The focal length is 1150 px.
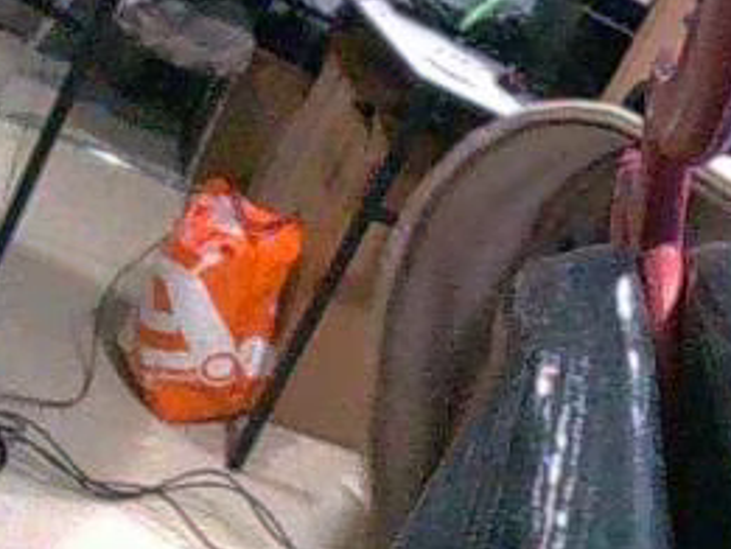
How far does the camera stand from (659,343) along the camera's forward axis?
0.084 m

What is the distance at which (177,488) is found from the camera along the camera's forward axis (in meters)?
1.673

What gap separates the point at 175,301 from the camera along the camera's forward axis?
174.3 cm

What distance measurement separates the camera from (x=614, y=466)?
6.5 cm

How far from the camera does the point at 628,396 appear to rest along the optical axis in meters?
0.070

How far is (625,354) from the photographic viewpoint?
0.074 meters

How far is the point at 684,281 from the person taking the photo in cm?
9.1
